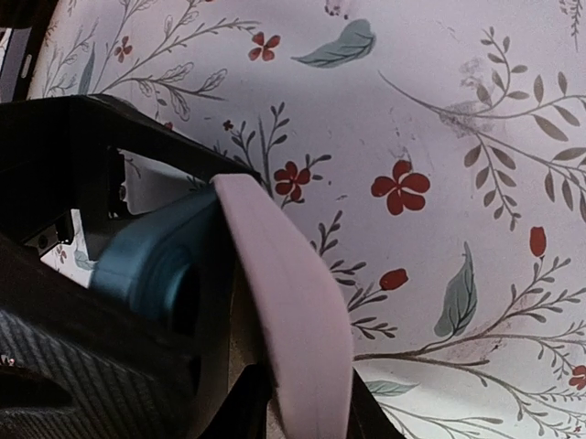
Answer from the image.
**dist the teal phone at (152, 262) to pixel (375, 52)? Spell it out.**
Nine centimetres.

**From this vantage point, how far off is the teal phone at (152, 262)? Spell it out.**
Four centimetres.

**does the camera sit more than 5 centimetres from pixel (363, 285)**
Yes.

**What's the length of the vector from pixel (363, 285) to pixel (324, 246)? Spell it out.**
Two centimetres.

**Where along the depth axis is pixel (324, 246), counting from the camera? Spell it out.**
Ten centimetres.

